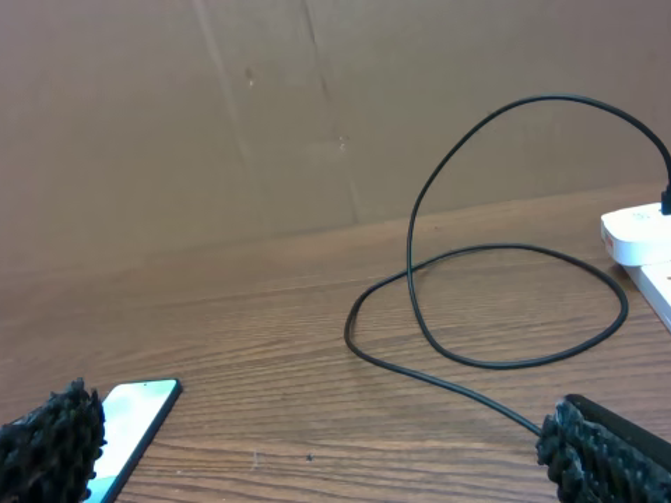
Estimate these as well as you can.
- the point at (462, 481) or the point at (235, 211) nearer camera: point at (462, 481)
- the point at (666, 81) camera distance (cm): 49
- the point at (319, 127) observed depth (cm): 61
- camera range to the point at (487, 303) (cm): 41
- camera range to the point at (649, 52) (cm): 48
